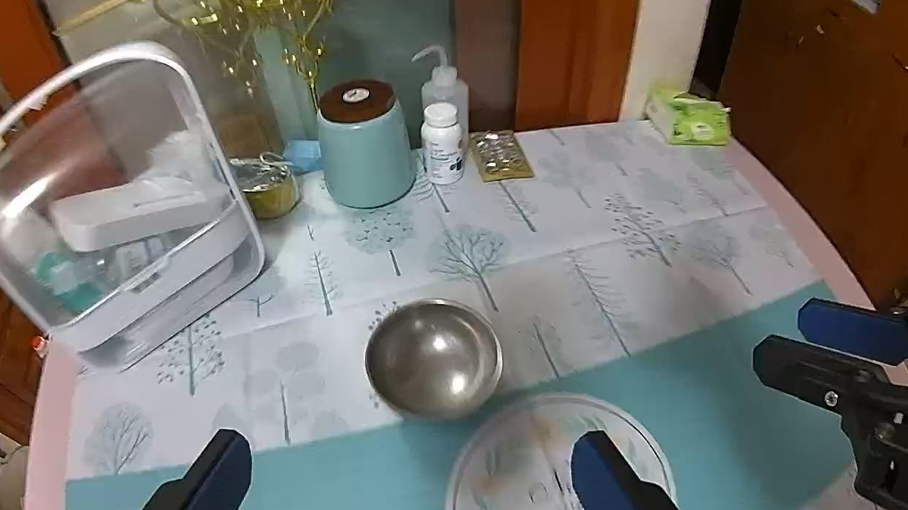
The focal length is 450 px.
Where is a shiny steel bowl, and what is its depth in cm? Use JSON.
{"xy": [431, 356], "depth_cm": 39.5}
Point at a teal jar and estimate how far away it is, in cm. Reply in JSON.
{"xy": [370, 161], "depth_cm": 49.7}
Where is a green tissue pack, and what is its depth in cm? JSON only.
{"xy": [692, 122], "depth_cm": 58.1}
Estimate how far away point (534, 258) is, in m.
0.489
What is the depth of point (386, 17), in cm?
49.7
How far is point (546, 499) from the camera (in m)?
0.343
